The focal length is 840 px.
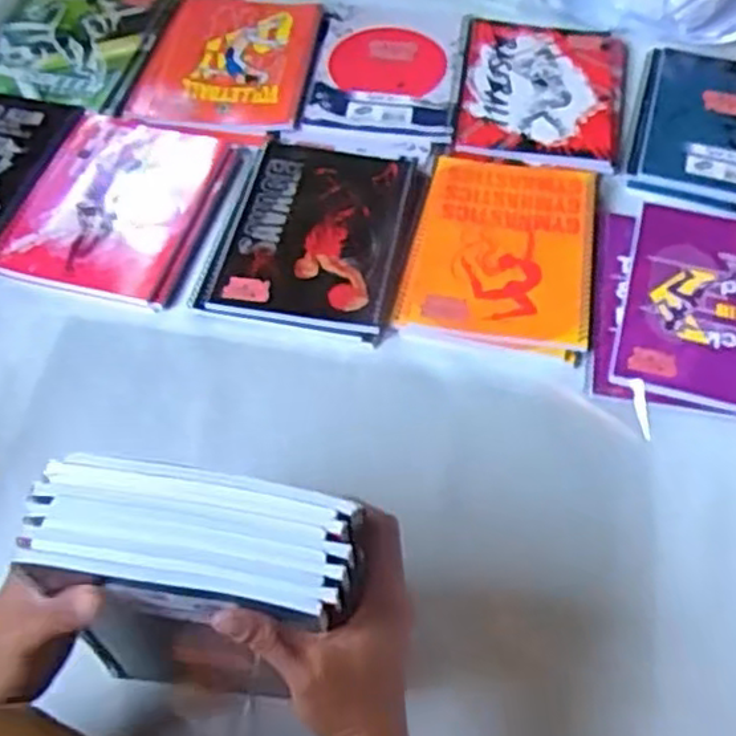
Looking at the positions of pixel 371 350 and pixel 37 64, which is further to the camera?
pixel 37 64

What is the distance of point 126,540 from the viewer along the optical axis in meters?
0.41

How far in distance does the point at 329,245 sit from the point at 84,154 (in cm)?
25.2

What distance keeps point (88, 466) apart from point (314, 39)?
612mm

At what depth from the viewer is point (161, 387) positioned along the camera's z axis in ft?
2.24

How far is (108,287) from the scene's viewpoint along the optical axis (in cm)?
71.8

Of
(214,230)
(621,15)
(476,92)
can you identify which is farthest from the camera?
(621,15)

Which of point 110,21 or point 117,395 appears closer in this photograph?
point 117,395

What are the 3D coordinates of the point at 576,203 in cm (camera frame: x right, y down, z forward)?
(19.0, -15.0, 75.6)

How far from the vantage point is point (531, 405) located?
0.66 meters

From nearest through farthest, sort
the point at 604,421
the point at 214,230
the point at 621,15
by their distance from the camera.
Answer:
the point at 604,421, the point at 214,230, the point at 621,15

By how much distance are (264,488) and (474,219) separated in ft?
1.34

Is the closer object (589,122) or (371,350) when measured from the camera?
(371,350)

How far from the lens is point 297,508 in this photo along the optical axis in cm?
41.1

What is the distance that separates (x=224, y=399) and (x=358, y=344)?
11.6cm

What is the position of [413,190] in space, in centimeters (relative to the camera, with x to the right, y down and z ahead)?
(4.2, -16.4, 77.1)

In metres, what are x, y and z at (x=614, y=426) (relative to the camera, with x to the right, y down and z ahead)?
(0.190, 0.045, 0.640)

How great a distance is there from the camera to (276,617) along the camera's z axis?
405 mm

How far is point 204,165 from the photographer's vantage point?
82.0cm

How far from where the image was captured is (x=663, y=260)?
2.349 feet

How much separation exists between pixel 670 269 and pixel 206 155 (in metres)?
0.45

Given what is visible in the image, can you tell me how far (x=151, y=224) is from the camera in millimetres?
863

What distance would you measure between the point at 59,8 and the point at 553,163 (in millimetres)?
544
